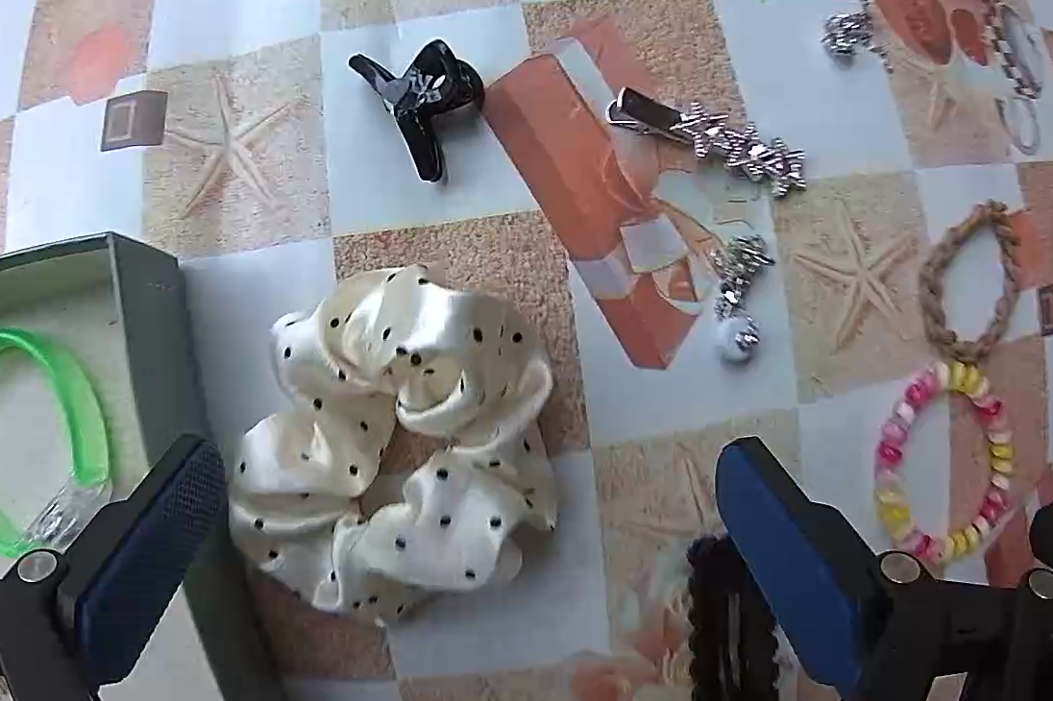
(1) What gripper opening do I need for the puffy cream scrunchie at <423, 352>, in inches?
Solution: That'd be about 2.7 inches.
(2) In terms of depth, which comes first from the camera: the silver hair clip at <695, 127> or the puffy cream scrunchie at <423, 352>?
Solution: The puffy cream scrunchie, I think.
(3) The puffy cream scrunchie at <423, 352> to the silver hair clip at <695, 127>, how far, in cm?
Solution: Approximately 10.1 centimeters.
